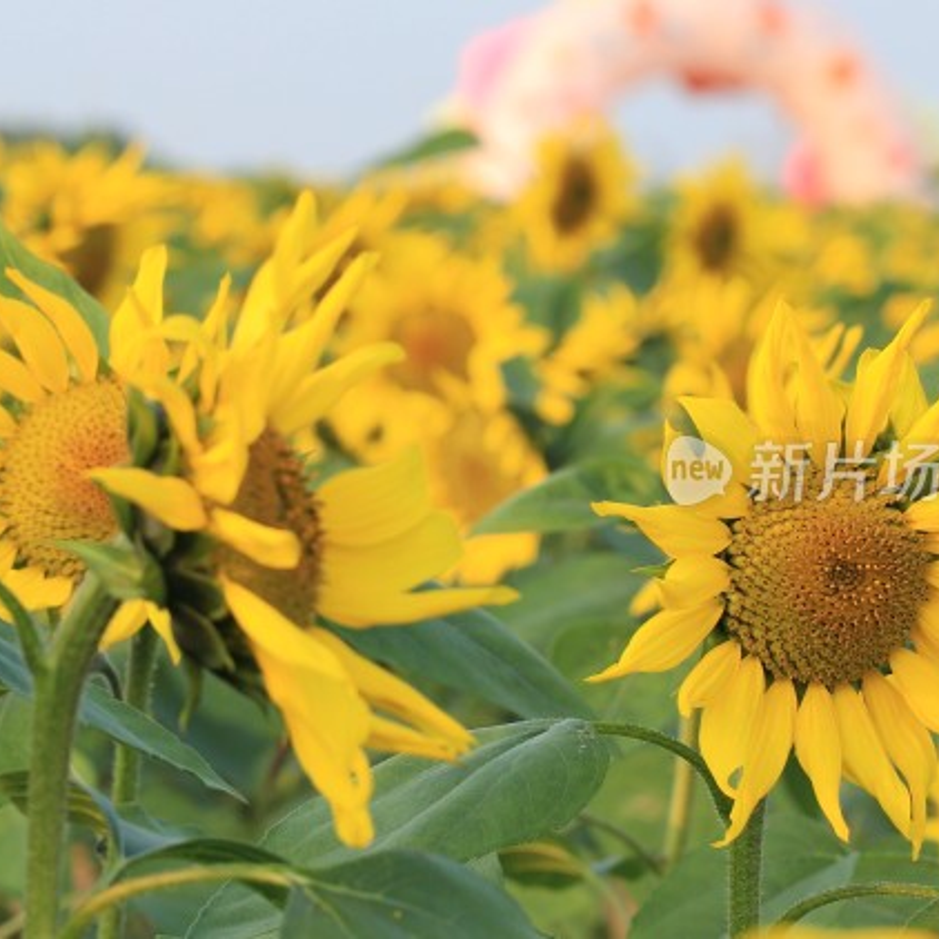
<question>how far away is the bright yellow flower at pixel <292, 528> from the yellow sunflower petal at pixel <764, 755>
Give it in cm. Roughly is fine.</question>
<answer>28 centimetres.</answer>
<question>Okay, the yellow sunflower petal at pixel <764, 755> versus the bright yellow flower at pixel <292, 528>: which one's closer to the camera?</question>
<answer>The bright yellow flower.</answer>
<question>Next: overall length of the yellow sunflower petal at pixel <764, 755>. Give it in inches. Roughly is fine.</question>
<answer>3 inches.</answer>
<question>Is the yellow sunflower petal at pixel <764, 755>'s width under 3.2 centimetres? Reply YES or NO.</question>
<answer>YES.</answer>
